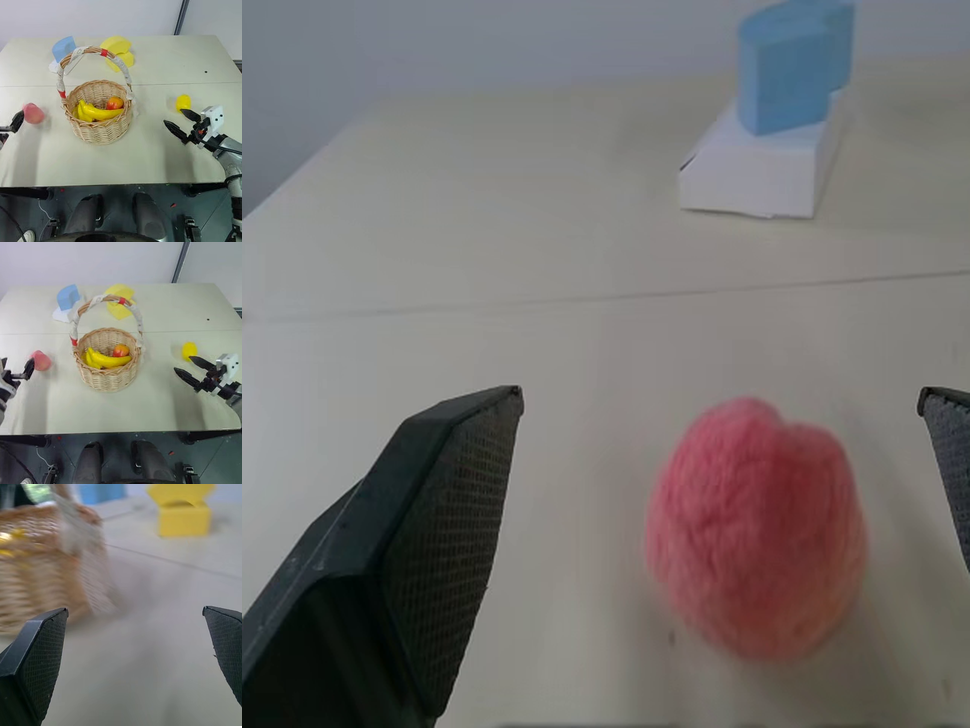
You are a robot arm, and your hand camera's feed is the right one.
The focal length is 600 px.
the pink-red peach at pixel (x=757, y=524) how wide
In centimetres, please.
5.6cm.
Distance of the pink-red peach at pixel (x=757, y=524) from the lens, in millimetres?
134mm.
